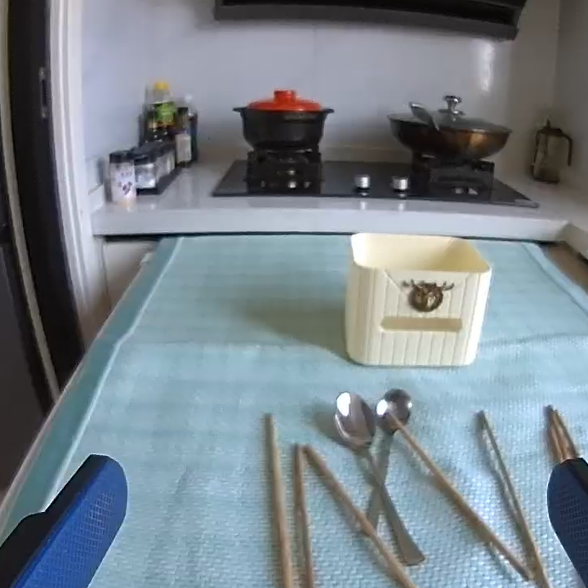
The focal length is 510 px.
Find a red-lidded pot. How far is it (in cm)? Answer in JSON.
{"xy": [286, 122], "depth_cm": 112.2}
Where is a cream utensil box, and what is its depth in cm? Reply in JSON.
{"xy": [417, 291], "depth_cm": 55.7}
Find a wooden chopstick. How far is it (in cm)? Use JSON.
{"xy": [322, 468], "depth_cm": 44.5}
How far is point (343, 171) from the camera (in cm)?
130.4
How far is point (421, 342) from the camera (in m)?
0.590
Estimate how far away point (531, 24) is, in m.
1.323
